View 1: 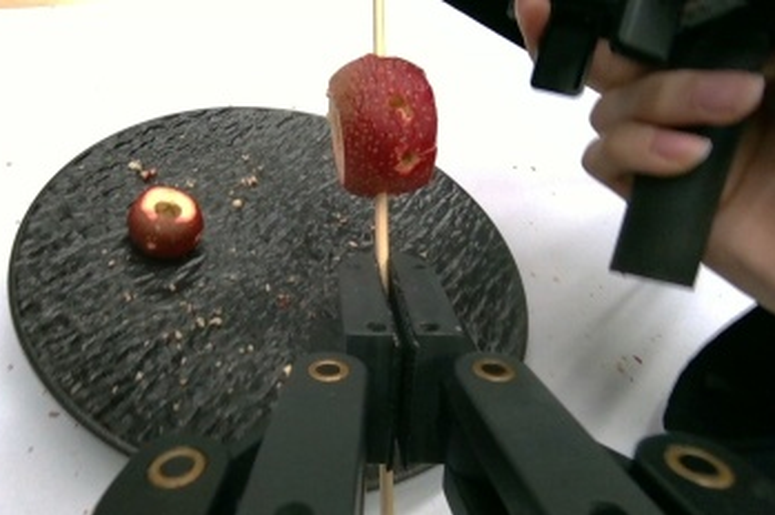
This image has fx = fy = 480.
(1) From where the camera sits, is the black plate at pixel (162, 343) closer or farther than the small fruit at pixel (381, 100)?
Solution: farther
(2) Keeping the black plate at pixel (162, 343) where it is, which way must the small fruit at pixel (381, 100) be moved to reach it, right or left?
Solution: left
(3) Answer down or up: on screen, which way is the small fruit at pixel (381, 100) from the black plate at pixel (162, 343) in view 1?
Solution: up
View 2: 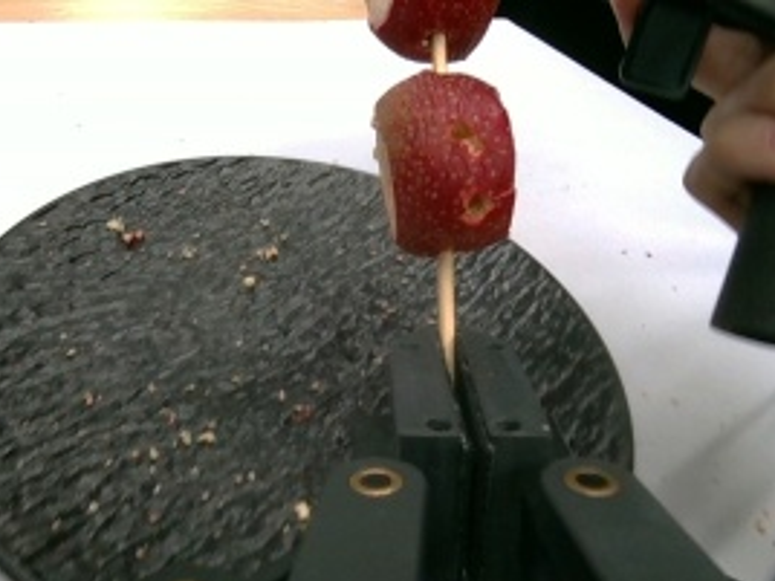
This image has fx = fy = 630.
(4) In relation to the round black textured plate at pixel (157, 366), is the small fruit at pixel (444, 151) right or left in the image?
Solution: right
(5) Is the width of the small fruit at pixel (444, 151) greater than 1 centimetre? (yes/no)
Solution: yes
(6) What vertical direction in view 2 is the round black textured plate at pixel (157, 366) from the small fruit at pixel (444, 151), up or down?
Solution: down
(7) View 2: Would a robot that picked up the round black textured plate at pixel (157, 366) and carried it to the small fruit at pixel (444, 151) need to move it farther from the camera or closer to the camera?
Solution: closer
